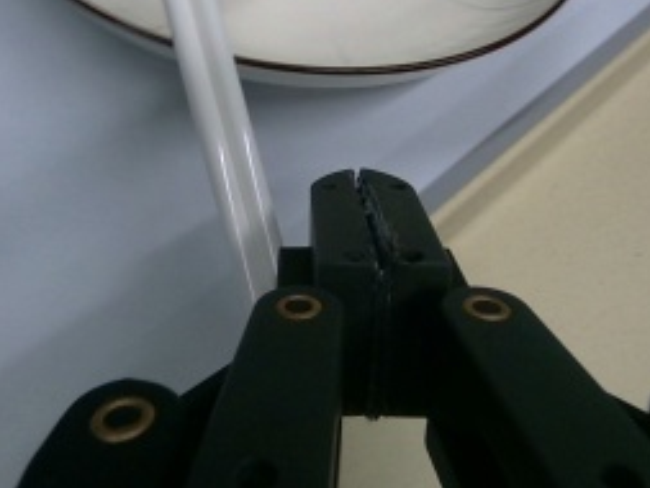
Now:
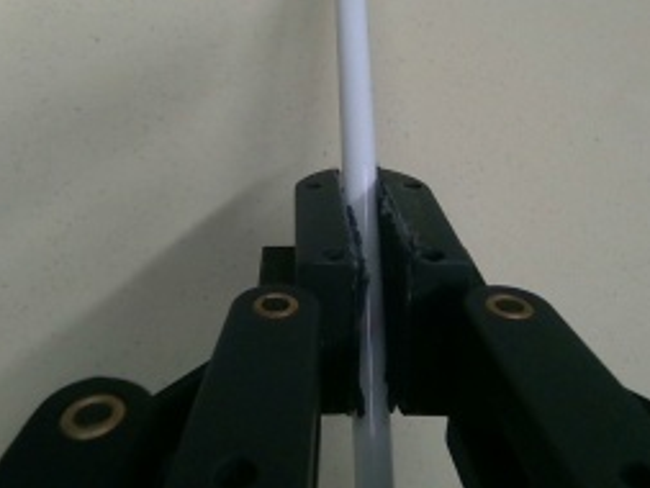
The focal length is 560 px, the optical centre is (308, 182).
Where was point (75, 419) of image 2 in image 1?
on the gripper
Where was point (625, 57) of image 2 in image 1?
out of view
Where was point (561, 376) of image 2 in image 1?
on the gripper
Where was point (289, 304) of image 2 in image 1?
on the gripper
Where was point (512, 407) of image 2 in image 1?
on the gripper
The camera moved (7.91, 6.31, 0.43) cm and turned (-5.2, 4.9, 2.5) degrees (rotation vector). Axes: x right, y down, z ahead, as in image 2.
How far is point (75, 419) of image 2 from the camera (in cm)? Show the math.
In image 1: it moves with the camera, so can't triangulate
Depth ~ 5.5 cm
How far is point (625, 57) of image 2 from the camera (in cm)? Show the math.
In image 1: out of view, so can't triangulate
Depth ~ 16.9 cm
